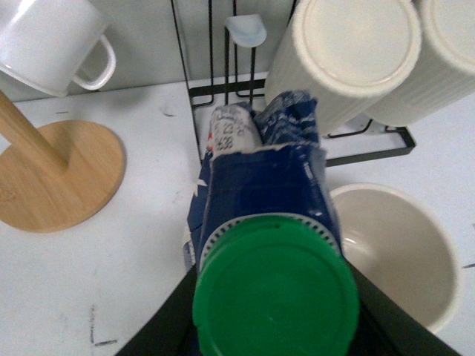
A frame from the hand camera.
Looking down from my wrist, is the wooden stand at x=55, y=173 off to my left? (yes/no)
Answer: yes
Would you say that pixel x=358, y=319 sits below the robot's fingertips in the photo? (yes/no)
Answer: Yes.
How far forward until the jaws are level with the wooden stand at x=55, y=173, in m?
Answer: That'd be 0.165 m.
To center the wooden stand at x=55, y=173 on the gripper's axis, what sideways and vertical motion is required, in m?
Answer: You'd move 0.179 m to the left and 0.061 m down.
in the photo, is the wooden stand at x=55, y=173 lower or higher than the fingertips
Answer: The wooden stand at x=55, y=173 is higher in the photo.
